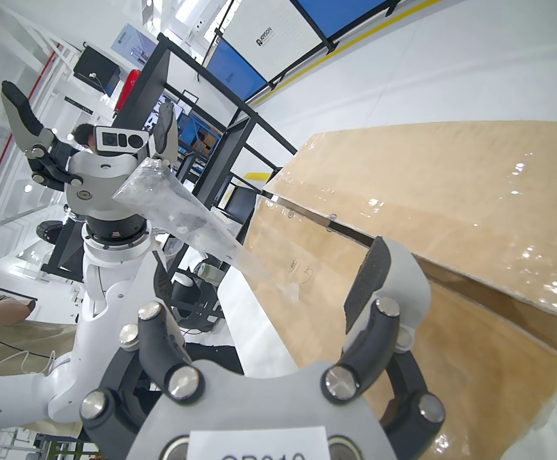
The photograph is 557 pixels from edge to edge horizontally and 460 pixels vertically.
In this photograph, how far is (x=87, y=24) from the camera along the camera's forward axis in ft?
7.999

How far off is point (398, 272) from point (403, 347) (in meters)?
0.026

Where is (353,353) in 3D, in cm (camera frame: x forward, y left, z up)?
(6.6, -2.6, -3.9)

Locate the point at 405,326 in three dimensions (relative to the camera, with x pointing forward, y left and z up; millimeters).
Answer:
(73, -47, -34)

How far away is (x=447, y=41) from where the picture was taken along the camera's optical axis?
109.3 centimetres

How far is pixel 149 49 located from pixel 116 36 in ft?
1.443

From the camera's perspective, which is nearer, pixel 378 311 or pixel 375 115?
pixel 378 311

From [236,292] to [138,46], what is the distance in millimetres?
3871

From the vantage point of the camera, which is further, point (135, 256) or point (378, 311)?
point (135, 256)

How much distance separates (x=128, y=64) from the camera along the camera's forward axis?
275.4cm

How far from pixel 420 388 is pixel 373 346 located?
26 millimetres

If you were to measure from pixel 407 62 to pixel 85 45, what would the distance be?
12.767 feet

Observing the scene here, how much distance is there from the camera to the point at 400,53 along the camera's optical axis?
1361 millimetres

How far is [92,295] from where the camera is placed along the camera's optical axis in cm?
29.1

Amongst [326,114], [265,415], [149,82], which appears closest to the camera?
[265,415]

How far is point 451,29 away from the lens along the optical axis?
1100 mm

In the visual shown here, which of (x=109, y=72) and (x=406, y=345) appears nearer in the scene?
(x=406, y=345)

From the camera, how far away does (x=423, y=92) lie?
1.096 meters

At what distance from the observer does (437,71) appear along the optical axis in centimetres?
107.4

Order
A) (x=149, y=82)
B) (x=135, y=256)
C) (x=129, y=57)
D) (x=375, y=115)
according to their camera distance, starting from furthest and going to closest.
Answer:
(x=129, y=57) > (x=375, y=115) > (x=149, y=82) > (x=135, y=256)

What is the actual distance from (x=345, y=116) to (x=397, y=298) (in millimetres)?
1765

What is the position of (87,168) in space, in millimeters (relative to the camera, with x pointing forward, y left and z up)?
(204, 186, 63)

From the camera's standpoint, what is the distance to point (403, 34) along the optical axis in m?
1.412
